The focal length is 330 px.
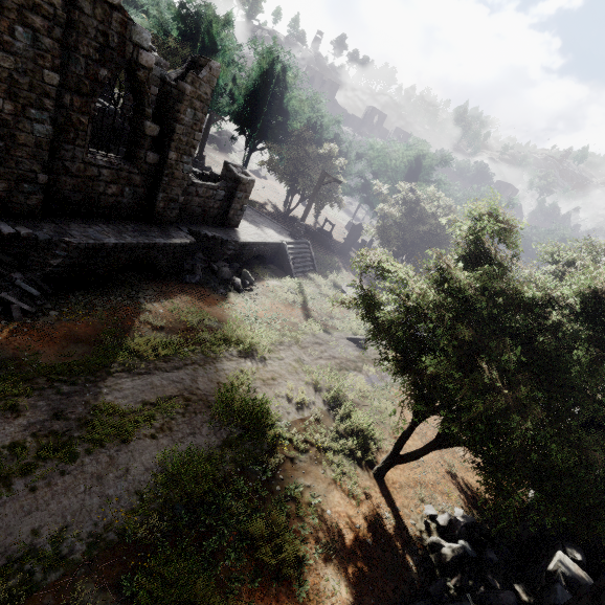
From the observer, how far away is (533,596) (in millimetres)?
7218

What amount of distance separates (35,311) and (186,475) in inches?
247

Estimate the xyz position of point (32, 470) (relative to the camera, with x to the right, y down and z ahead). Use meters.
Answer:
(-4.57, 2.86, 5.68)

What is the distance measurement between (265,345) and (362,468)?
18.2 feet

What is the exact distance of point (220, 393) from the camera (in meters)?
9.48

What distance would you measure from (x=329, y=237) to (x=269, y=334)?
24729 mm

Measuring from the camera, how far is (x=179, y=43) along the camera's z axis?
28.7 metres

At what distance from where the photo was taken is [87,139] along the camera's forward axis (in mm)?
10807

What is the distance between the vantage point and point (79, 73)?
9.71m

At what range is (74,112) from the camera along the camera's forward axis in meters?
10.1

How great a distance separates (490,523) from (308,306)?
1213cm

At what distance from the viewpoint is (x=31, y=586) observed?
178 inches

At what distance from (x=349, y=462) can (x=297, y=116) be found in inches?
1304

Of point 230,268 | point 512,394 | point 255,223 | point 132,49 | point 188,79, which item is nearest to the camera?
point 512,394

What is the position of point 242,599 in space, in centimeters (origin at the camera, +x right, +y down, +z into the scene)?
(-100, 495, 541)

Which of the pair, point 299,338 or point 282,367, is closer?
point 282,367

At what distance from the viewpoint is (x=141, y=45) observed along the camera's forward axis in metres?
10.6

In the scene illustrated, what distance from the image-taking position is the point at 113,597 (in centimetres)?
480

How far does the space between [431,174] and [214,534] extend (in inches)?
1566

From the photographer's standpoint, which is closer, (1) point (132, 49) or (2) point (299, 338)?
(1) point (132, 49)

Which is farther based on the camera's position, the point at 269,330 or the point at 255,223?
the point at 255,223

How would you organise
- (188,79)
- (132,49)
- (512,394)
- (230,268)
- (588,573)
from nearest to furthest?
(512,394) → (588,573) → (132,49) → (188,79) → (230,268)

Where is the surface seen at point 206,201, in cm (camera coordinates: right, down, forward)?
(-464, -489, 1663)
